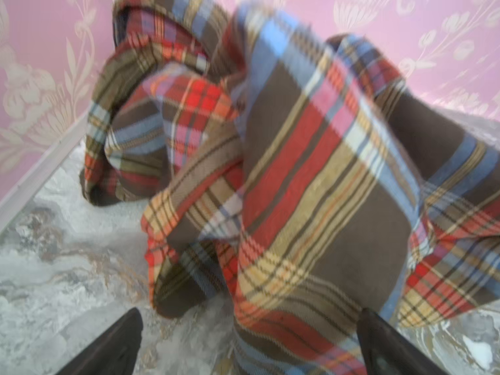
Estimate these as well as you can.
Looking at the image, how far left or right of the fingertips is the plaid cloth at (312, 178) (m)? Tell me briefly.
=> Around 0.022 m right.
camera to the plaid cloth at (312, 178) distance pls
(Unit: m) Tell me briefly.
=> 0.074 m or so.
